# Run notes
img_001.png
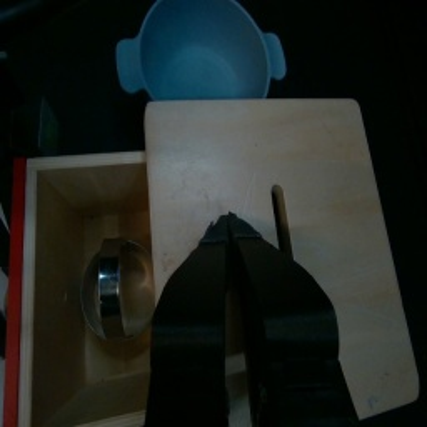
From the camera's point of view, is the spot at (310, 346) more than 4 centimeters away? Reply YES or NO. YES
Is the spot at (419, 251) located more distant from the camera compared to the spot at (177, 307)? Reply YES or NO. YES
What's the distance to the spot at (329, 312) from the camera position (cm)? 7.2
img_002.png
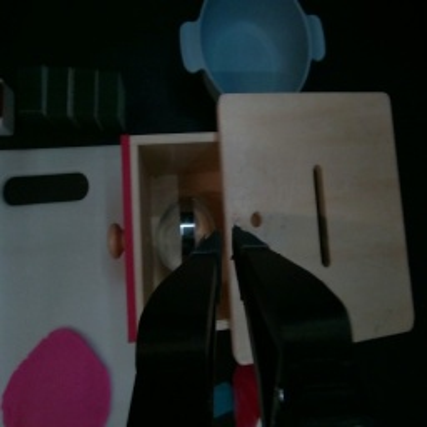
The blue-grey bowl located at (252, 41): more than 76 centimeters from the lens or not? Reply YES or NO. NO
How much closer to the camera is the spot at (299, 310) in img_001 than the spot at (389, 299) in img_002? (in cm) 13.0
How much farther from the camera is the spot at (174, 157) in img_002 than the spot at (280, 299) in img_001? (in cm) 15.3
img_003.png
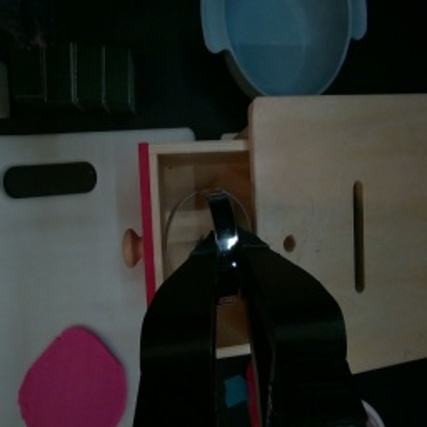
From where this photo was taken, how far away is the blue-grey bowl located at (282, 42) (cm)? 27.4
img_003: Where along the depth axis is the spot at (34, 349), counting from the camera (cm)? 24.5
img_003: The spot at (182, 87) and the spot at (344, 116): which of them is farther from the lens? spot at (182, 87)
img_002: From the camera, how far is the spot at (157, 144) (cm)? 19.8
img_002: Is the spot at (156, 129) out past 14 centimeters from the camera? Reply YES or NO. YES
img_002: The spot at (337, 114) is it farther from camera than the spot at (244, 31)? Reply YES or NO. NO
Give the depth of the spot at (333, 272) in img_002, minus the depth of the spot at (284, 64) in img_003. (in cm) -7.8
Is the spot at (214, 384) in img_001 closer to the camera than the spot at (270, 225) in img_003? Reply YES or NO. YES
